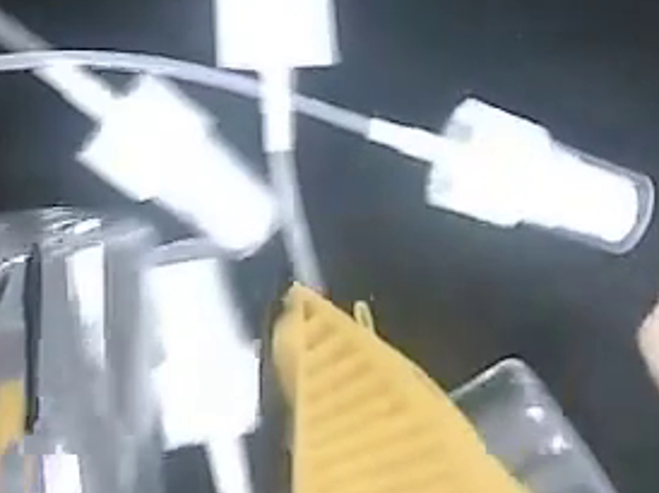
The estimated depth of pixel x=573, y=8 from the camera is 26 cm.
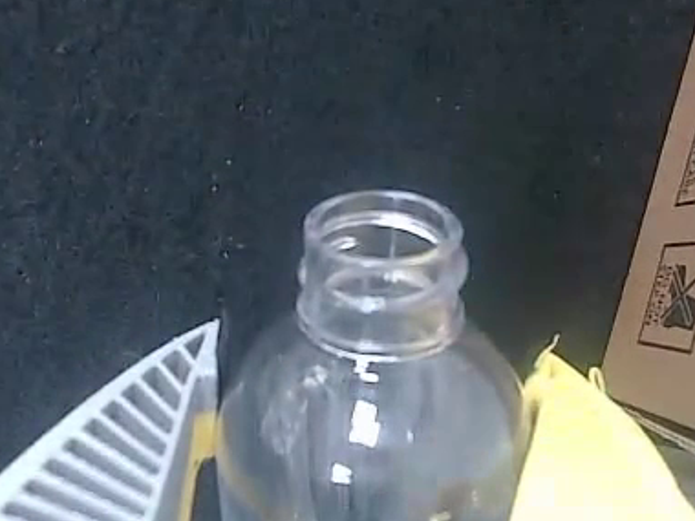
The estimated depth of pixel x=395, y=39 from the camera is 19 cm.
